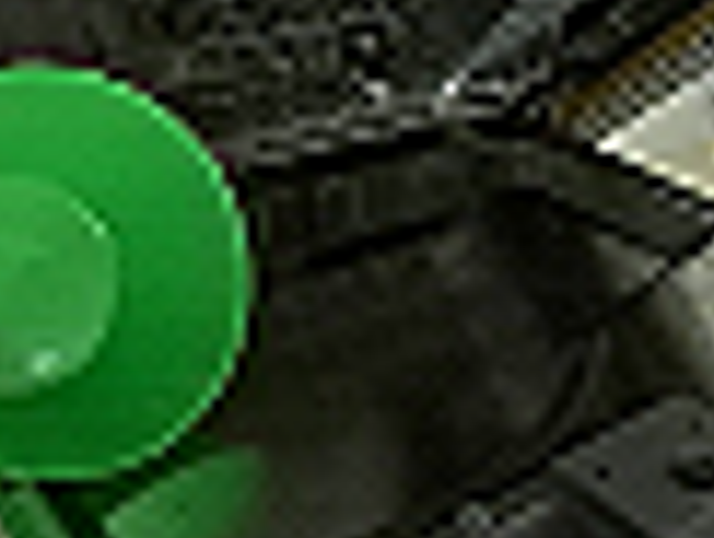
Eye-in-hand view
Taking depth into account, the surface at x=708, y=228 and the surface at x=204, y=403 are 15 inches apart.
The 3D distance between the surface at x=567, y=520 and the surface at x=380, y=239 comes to 15 inches.
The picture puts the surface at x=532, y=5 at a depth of 31 inches.
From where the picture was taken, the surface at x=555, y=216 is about 34 inches away.
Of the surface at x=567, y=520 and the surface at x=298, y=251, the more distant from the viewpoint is the surface at x=298, y=251.
